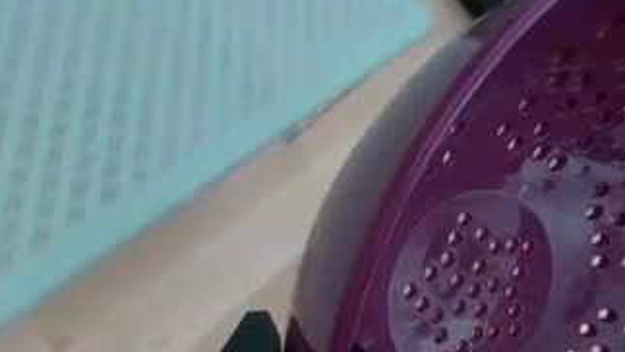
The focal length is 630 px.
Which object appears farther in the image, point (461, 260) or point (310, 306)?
point (461, 260)

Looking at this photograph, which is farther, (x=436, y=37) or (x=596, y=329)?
(x=436, y=37)

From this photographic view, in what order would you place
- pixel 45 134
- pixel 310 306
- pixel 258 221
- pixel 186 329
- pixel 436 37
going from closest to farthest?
pixel 310 306
pixel 45 134
pixel 186 329
pixel 258 221
pixel 436 37

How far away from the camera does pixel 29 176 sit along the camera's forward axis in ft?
0.74

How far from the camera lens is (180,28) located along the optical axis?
0.29m

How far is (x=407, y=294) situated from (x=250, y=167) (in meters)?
0.34

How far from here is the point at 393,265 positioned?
0.14 meters

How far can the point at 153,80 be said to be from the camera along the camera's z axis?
0.890 ft

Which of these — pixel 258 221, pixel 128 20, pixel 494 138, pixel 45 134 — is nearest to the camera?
pixel 494 138

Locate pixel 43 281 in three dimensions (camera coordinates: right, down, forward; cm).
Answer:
(-9.7, 3.8, 21.4)

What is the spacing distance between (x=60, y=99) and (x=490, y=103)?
178mm

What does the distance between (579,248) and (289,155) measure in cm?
35.3

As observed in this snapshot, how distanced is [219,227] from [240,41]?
0.17 meters

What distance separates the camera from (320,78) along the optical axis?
1.074 feet

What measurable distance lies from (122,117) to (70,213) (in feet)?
0.16

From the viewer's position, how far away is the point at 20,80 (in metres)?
0.24

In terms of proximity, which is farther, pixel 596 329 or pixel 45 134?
pixel 45 134

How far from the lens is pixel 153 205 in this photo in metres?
0.25

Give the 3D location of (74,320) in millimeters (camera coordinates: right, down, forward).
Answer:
(-143, 86, 357)

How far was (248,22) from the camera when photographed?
31.4 centimetres

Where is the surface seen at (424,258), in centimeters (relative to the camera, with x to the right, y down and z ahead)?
(2.4, 1.8, 14.1)

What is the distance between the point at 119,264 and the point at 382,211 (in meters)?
0.34

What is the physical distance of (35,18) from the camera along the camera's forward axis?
250mm
